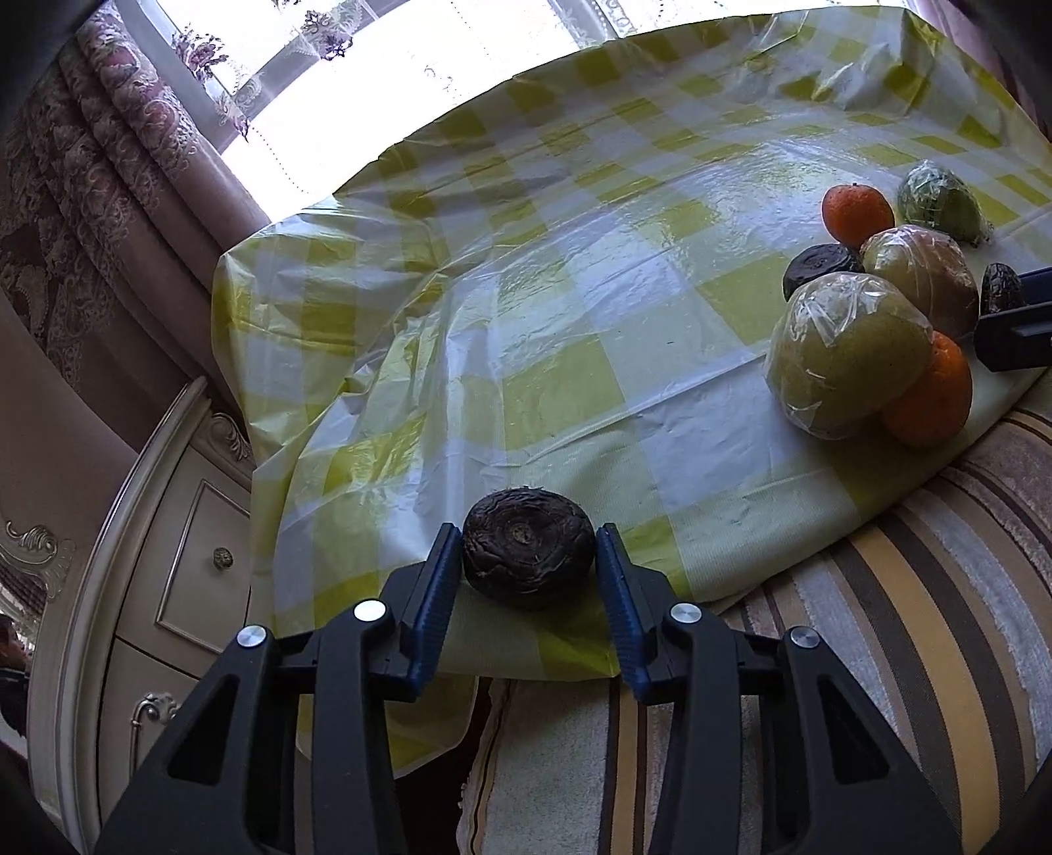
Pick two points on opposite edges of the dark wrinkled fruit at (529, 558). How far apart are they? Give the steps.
Actual size ≈ 3.8 cm
Endpoints: (529, 487), (529, 610)
Apparent size = 610 - 487 = 123 px
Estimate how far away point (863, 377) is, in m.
0.078
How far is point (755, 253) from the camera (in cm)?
17.9
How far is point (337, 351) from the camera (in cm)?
34.5
